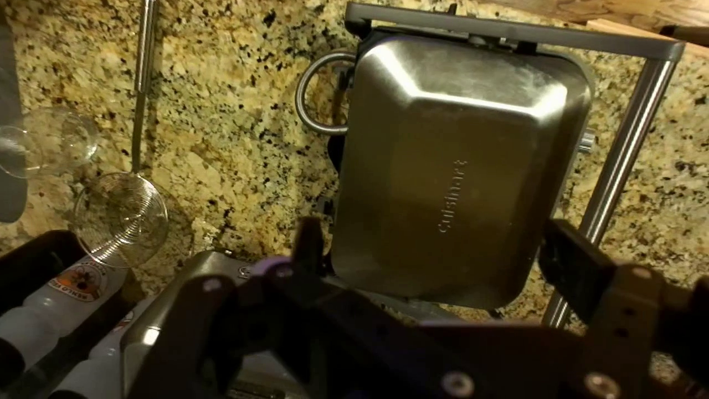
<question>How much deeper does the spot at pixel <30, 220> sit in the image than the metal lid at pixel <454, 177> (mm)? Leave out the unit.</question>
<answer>270</answer>
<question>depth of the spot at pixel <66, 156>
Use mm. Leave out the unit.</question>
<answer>602</answer>
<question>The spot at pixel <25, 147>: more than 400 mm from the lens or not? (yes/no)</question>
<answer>Yes.</answer>
